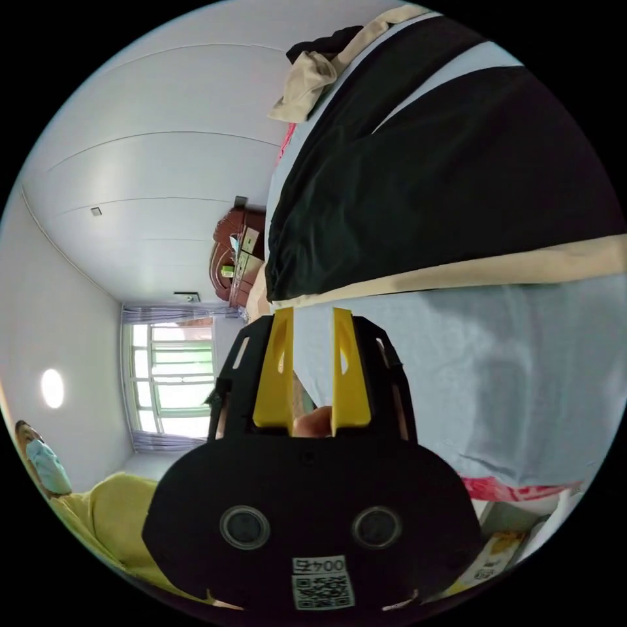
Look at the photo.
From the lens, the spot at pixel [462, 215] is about 100 mm away.
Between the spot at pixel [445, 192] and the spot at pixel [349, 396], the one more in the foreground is the spot at pixel [349, 396].
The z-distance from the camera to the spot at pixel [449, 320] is 121 mm.
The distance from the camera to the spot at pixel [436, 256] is 122 mm.
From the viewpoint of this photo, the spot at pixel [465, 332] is 110 mm away.
